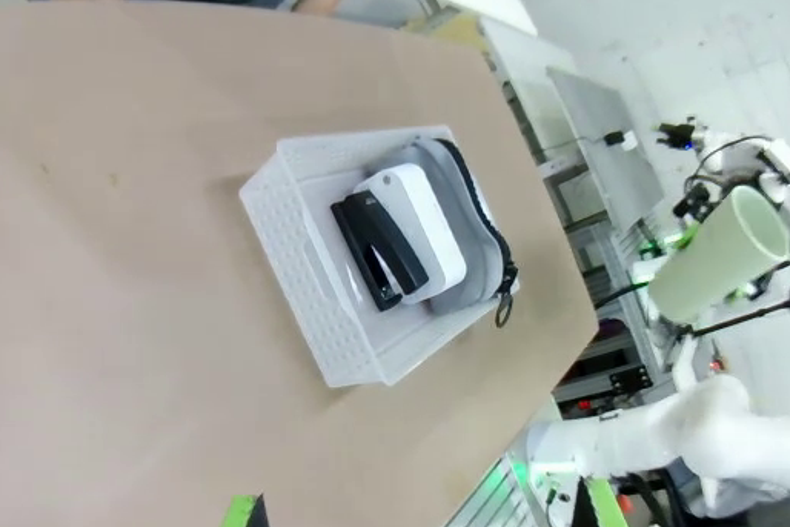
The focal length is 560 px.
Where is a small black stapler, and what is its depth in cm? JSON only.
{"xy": [372, 237], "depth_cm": 53.5}
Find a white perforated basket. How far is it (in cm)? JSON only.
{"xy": [363, 344], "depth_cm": 43.4}
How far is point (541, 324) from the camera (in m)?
0.83
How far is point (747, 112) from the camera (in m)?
2.09
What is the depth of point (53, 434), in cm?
30.9
